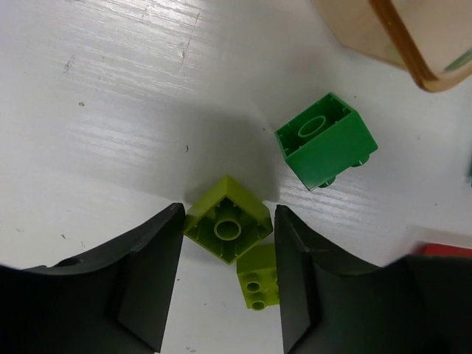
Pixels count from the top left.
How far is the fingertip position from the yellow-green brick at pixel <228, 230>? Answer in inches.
It's 0.4 inches.
